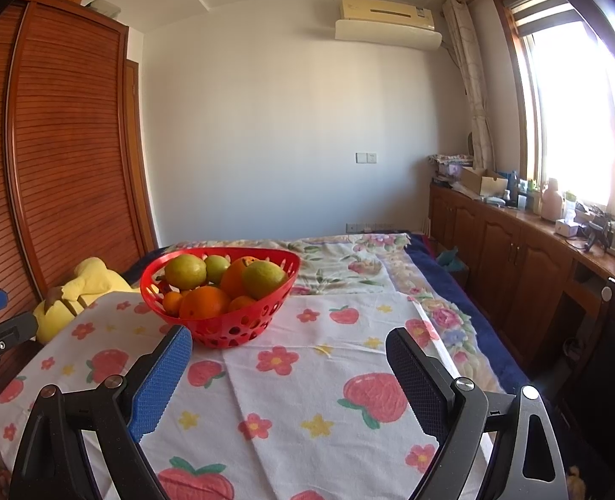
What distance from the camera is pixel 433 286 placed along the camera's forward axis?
99.5cm

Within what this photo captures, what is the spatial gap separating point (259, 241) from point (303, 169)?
0.863 metres

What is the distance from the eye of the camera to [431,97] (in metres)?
1.793

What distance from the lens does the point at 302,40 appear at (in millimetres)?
1636

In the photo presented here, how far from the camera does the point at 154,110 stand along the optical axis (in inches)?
71.30

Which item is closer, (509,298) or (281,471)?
(281,471)

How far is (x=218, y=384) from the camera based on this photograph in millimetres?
280

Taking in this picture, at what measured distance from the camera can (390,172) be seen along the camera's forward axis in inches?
81.31

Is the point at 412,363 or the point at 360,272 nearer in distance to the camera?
the point at 412,363

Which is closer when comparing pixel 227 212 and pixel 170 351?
pixel 170 351

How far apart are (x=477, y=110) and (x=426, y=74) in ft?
1.894

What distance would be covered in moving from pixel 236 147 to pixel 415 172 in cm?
152.7

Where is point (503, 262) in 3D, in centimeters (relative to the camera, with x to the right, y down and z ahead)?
(111.5, 6.5, 117.1)

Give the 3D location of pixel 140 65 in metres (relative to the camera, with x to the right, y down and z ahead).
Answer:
(-1.508, -1.745, 1.599)

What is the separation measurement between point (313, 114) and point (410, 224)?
4.154 feet

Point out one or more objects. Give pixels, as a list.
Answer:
- bright window (571, 114)

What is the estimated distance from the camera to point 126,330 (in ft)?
1.192

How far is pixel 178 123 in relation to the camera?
1881mm
